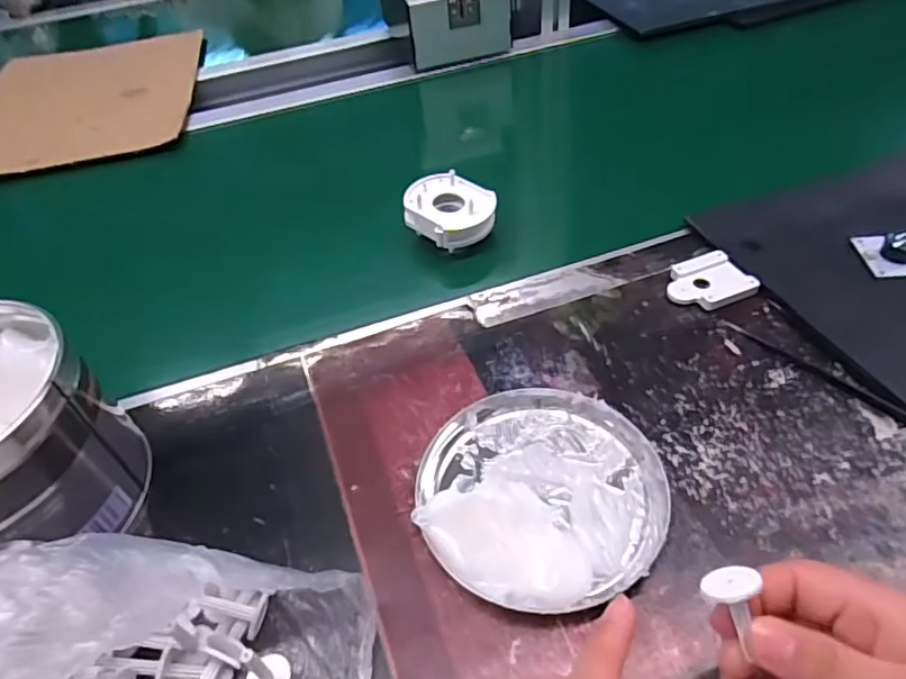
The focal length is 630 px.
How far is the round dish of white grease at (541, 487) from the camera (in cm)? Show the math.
Edges: (414, 503), (671, 503)
Actual size: about 13.6 cm
Size in the image = 671 - 414 = 257 px
Depth = focal length * actual size / size in the image = 630 * 13.6 / 257 = 33.3 cm
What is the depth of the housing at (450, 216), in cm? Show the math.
Edges: (402, 205), (497, 205)
Actual size: about 7.6 cm
Size in the image = 497 - 402 = 95 px
Depth = focal length * actual size / size in the image = 630 * 7.6 / 95 = 50.4 cm
